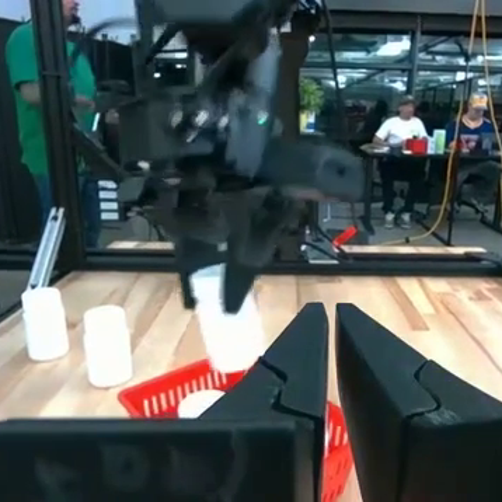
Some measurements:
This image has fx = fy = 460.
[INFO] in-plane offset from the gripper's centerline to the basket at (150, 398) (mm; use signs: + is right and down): (-119, 170)
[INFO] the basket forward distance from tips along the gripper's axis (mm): 188
